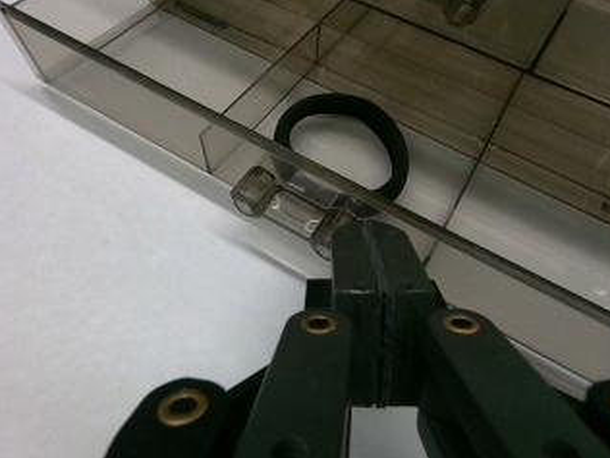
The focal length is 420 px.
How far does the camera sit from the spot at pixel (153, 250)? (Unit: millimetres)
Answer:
126 millimetres
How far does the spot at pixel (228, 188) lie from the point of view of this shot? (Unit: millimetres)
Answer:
138 millimetres
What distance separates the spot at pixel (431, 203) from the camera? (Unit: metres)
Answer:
0.137 metres
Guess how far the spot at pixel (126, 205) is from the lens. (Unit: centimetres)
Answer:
13.3 centimetres
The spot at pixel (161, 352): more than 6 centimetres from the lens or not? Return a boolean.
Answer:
true
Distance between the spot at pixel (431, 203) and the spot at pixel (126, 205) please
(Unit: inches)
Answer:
3.8 inches
